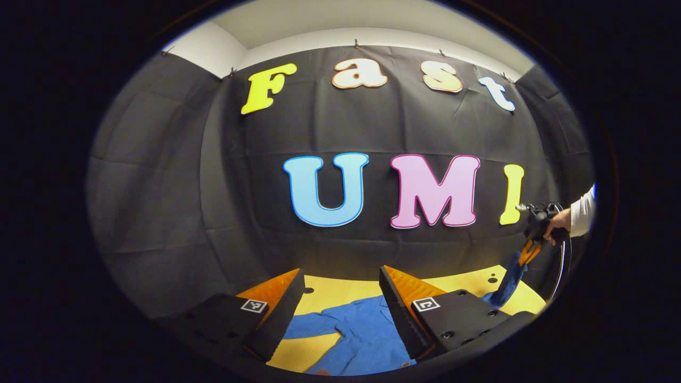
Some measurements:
The depth of the surface at (254, 100) is 609mm.
The distance separating the surface at (366, 75) and the surface at (207, 210) is roughly 958mm.
Looking through the camera, the surface at (364, 120) is about 564mm away.
Measured from the camera, the surface at (286, 120) is 608mm away.
